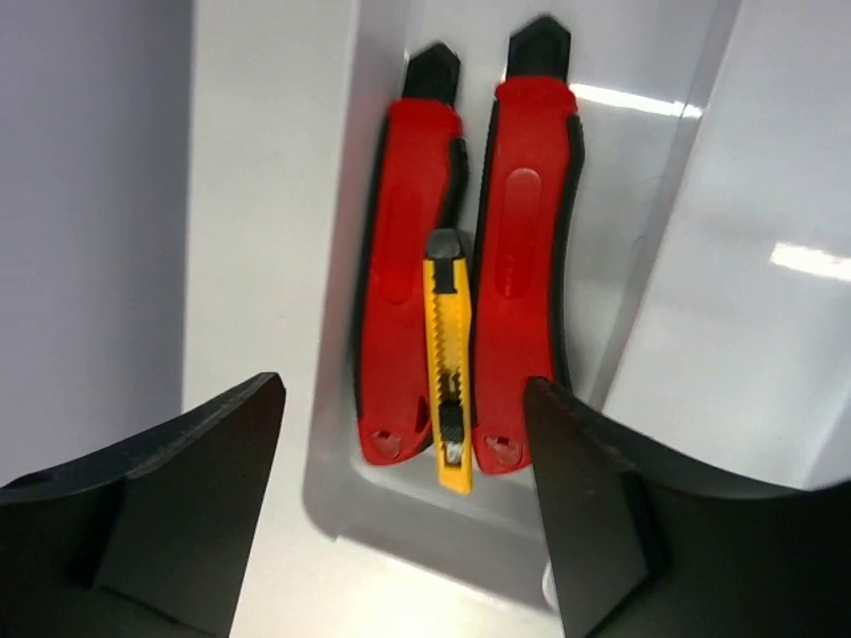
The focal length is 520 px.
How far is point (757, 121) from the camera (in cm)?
15.7
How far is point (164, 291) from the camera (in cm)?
26.3
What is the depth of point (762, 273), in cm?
16.7
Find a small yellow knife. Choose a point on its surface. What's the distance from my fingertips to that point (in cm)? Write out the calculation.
Where the fingertips would meet: pixel (401, 387), depth ≈ 14.9 cm
Small yellow knife: pixel (450, 372), depth ≈ 19.2 cm
Forward = object depth - fingertip depth = 19.2 - 14.9 = 4.3 cm
Right of the fingertips ≈ 1.6 cm
Down from the fingertips ≈ 0.0 cm
Distance = sqrt(forward^2 + right^2 + down^2) = sqrt(4.3^2 + 1.6^2 + 0.0^2) = 4.6 cm
